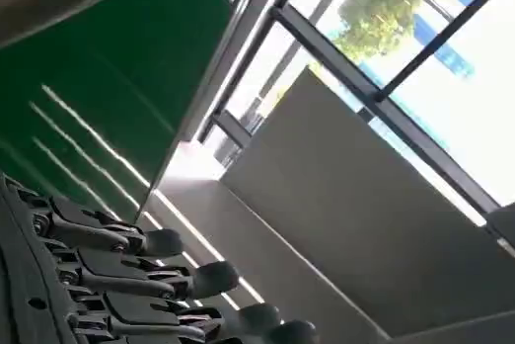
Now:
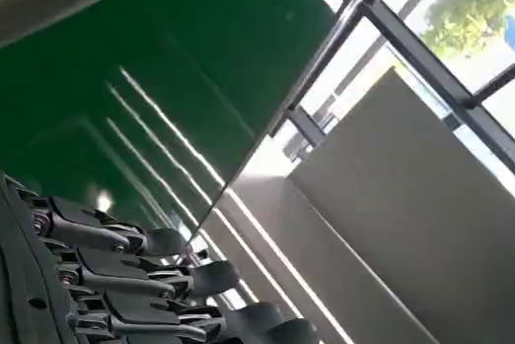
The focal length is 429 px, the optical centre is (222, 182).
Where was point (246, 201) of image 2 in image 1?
[177, 203]
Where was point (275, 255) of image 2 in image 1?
[215, 257]
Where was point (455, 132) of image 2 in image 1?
[369, 124]
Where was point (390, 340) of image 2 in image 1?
[331, 327]
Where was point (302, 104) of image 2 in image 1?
[228, 108]
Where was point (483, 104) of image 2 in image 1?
[390, 96]
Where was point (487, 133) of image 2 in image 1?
[394, 122]
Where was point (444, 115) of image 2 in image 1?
[358, 109]
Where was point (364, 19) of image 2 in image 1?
[276, 23]
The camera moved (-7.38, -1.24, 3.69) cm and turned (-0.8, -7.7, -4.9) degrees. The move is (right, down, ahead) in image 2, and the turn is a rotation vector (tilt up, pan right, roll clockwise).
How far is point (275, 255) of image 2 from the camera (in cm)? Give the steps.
Same point in image 1: (215, 257)
Lens distortion: small
Without the rotation = (215, 257) rotated by (0.8, 7.7, 4.9) degrees = (267, 253)
Parallax in x = 267 − 275 = -8 px, too small to triangulate
Depth ≈ 364.2 cm
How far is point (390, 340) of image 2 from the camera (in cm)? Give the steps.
Same point in image 1: (331, 327)
Lens distortion: small
Without the rotation = (331, 327) rotated by (0.8, 7.7, 4.9) degrees = (381, 338)
Parallax in x = 381 − 390 = -9 px, too small to triangulate
Depth ≈ 354.3 cm
